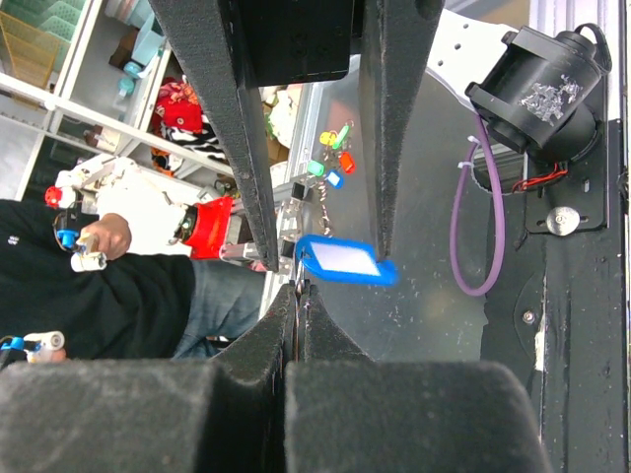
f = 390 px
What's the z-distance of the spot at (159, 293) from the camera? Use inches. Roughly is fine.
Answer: 39 inches
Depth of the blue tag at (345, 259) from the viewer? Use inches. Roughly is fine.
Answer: 6 inches
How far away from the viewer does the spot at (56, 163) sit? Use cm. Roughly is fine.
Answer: 210 centimetres
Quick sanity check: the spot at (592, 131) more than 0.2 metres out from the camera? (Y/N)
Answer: Y
